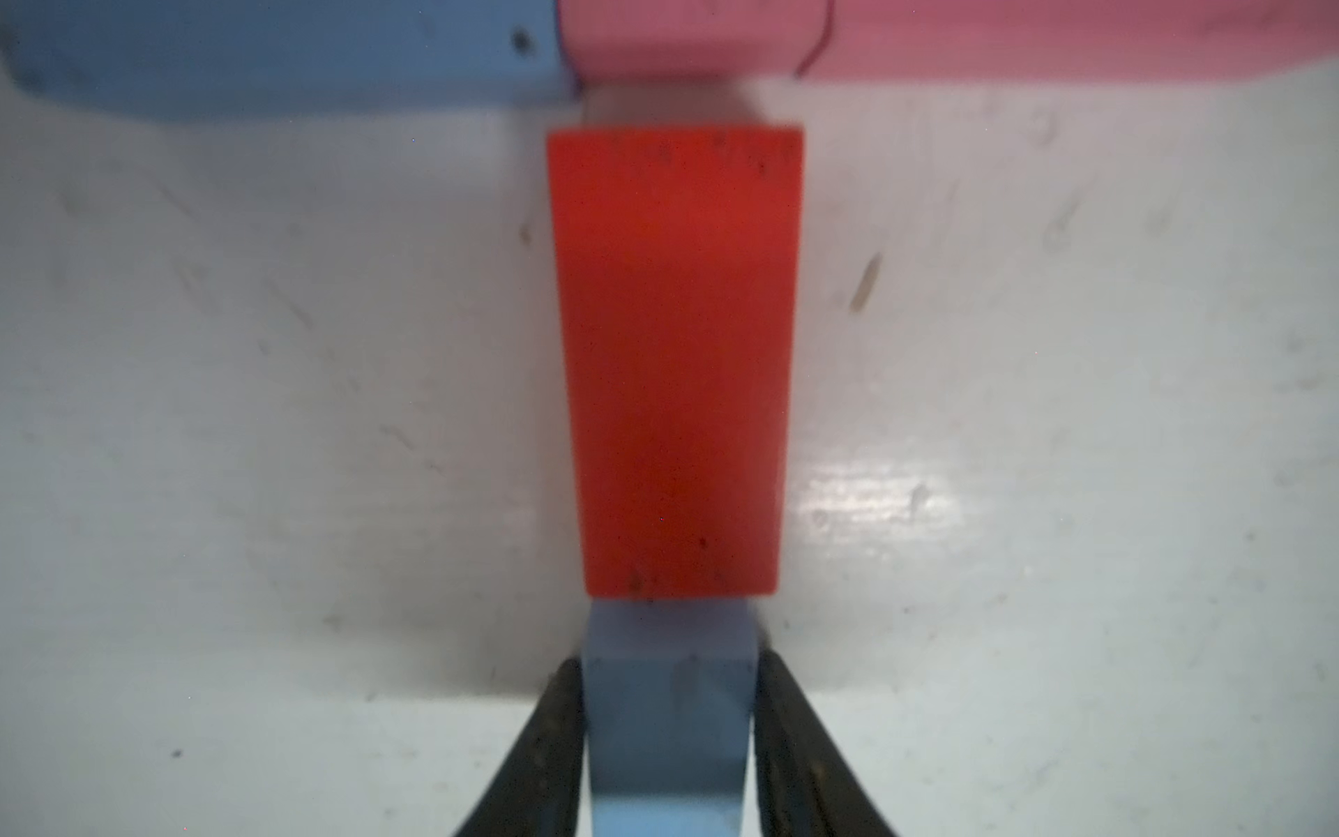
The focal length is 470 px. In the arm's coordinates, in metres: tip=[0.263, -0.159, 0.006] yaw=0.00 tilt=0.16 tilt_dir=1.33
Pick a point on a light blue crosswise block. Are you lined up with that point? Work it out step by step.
Light blue crosswise block: at (681, 745)
Going straight down, the gripper lands at: (666, 674)
Offset right in the picture ≈ 0.002 m
Offset up in the picture ≈ 0.004 m
Picture right, in the arm's axes = (cos(yaw), sin(yaw)) = (cos(0.00), sin(0.00)) = (1.000, 0.000)
Picture up, in the arm's axes = (-sin(yaw), cos(yaw)) = (0.000, 1.000)
Move = offset right × picture right + offset up × picture up = 0.002 × (1.000, 0.000) + 0.004 × (0.000, 1.000) = (0.002, 0.004) m
New position = tip + move = (0.263, -0.159) + (0.002, 0.004) = (0.265, -0.155) m
Distance to move = √(0.002² + 0.004²) = 0.004 m
Lined up (within 0.02 m)? 0.004 < 0.02, so yes
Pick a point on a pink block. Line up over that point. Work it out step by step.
Pink block: at (890, 39)
Going straight down, the gripper lands at: (666, 674)
Offset right in the picture ≈ 0.024 m
Offset up in the picture ≈ 0.098 m
Picture right, in the arm's axes = (cos(yaw), sin(yaw)) = (cos(0.00), sin(0.00)) = (1.000, 0.000)
Picture up, in the arm's axes = (-sin(yaw), cos(yaw)) = (0.000, 1.000)
Move = offset right × picture right + offset up × picture up = 0.024 × (1.000, 0.000) + 0.098 × (0.000, 1.000) = (0.024, 0.098) m
New position = tip + move = (0.263, -0.159) + (0.024, 0.098) = (0.287, -0.061) m
Distance to move = √(0.024² + 0.098²) = 0.101 m
Lined up already (within 0.02 m)? 0.101 ≥ 0.02, so no
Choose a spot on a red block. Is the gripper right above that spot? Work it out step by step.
Red block: at (648, 379)
Going straight down, the gripper lands at: (666, 674)
Offset right in the picture ≈ -0.003 m
Offset up in the picture ≈ 0.063 m
Picture right, in the arm's axes = (cos(yaw), sin(yaw)) = (cos(0.00), sin(0.00)) = (1.000, 0.000)
Picture up, in the arm's axes = (-sin(yaw), cos(yaw)) = (0.000, 1.000)
Move = offset right × picture right + offset up × picture up = -0.003 × (1.000, 0.000) + 0.063 × (0.000, 1.000) = (-0.003, 0.063) m
New position = tip + move = (0.263, -0.159) + (-0.003, 0.063) = (0.260, -0.096) m
Distance to move = √((-0.003)² + 0.063²) = 0.063 m
Lined up (within 0.02 m)? 0.063 ≥ 0.02, so no
